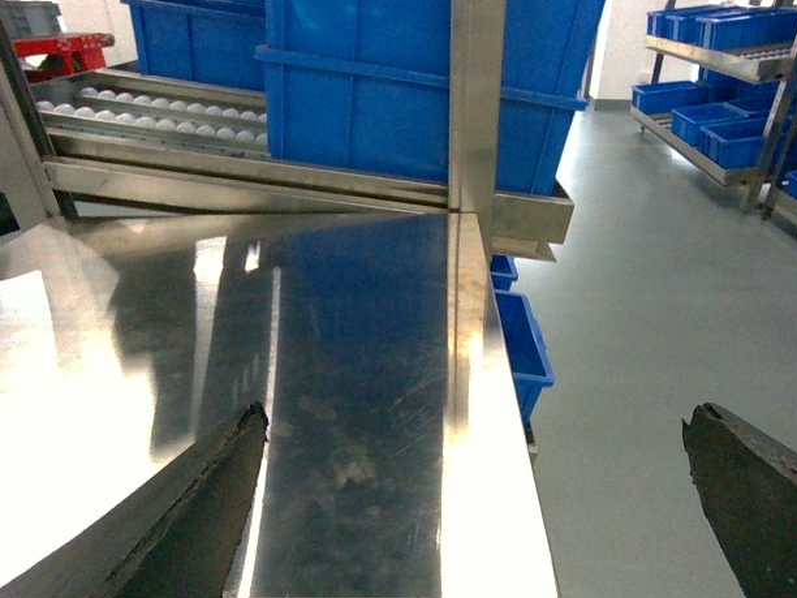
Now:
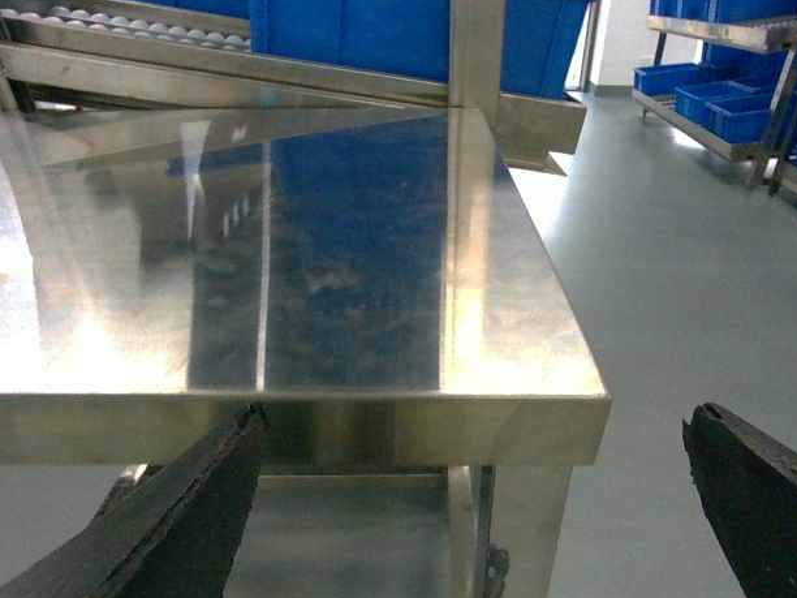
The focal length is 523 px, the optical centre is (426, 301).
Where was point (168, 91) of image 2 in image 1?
[194, 199]
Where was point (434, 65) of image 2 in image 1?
[435, 167]
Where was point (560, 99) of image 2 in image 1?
[550, 196]
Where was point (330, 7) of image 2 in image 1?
[340, 117]
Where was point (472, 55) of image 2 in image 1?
[469, 169]
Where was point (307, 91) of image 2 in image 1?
[320, 195]
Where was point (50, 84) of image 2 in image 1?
[89, 193]
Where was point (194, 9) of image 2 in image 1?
[210, 82]
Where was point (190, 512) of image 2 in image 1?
on the gripper
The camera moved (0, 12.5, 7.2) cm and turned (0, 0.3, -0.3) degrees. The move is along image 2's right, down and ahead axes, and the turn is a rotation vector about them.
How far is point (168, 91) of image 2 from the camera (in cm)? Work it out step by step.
In image 1: (194, 199)
Lens distortion: small
Without the rotation = (194, 199) rotated by (0, -0.3, 0.3) degrees = (191, 198)
Disparity in y = 198 - 91 = 107 px
Pixels from centre = 198 - 301 = -103 px
Depth = (focal length × move down - pixels from centre × move ahead) / disparity = (523 × 12.5 - (-103) × 7.2) / 107 = (6537.5 - (-741.6)) / 107 = 7279.1 / 107 = 68.0 cm
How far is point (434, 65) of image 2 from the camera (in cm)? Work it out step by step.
In image 1: (435, 167)
Lens distortion: small
Without the rotation = (435, 167) rotated by (0, -0.3, 0.3) degrees = (433, 167)
Disparity in y = 167 - 65 = 102 px
Pixels from centre = 167 - 301 = -134 px
Depth = (focal length × move down - pixels from centre × move ahead) / disparity = (523 × 12.5 - (-134) × 7.2) / 102 = (6537.5 - (-964.8)) / 102 = 7502.3 / 102 = 73.6 cm
